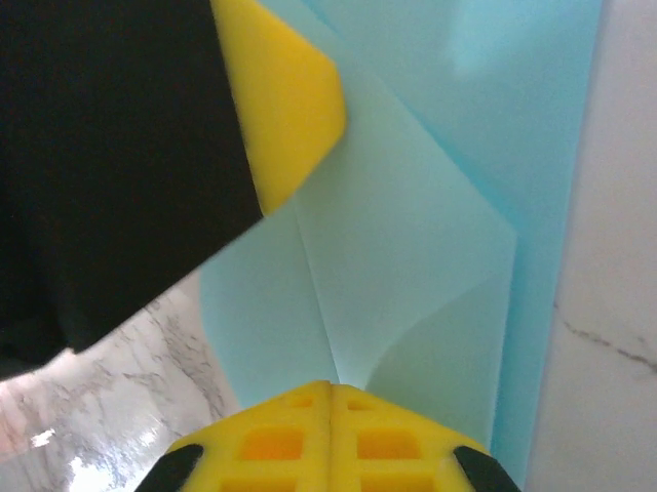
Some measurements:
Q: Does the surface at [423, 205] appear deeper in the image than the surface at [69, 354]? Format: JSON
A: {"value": false}
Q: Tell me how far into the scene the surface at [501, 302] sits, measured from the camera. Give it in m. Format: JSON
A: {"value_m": 0.077}
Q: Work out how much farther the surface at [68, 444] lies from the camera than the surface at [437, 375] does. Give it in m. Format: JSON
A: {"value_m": 0.118}
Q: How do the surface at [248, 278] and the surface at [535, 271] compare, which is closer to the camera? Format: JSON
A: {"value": "surface at [535, 271]"}
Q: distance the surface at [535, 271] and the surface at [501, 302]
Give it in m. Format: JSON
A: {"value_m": 0.009}
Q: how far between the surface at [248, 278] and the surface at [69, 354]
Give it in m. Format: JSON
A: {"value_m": 0.136}
